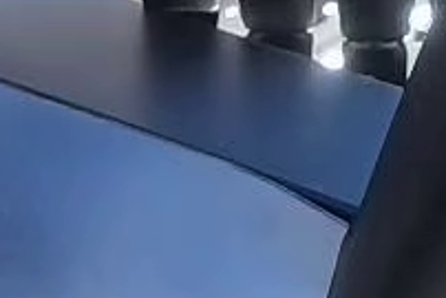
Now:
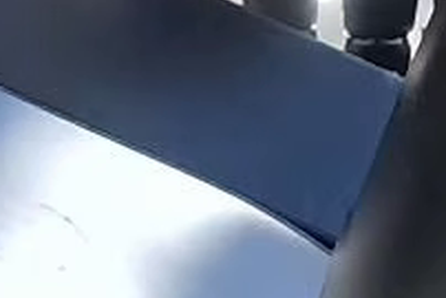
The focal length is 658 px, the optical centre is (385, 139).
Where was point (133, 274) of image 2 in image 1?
hidden
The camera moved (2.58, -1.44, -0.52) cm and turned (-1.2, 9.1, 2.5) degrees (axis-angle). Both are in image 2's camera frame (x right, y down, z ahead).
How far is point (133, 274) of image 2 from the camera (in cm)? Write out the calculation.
Match in image 1: hidden, so can't triangulate
Depth by eye: about 13.3 cm
